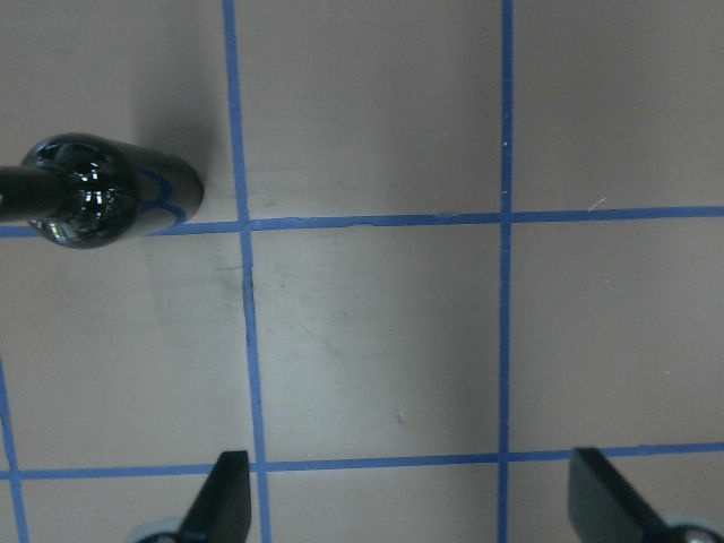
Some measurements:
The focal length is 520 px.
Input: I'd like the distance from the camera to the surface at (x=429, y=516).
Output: 53.2 centimeters
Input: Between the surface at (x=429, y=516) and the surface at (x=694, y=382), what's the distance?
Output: 29.6 centimeters
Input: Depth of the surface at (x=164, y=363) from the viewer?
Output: 49.7 centimeters
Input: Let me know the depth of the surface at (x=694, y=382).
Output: 51.7 centimeters
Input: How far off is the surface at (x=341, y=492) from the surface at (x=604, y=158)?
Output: 40.9 centimeters
